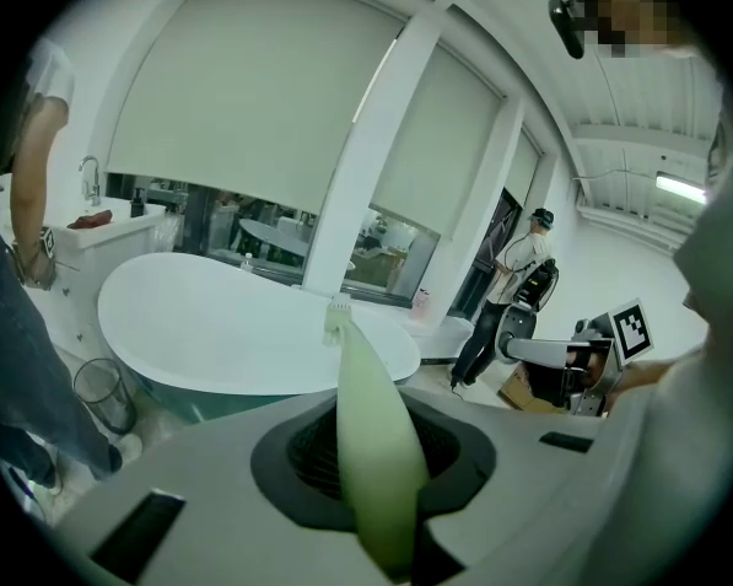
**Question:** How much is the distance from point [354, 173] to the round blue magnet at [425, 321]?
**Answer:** Not in the image.

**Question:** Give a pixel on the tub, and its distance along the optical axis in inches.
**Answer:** [201, 332], 27.5 in

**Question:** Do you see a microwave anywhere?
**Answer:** No.

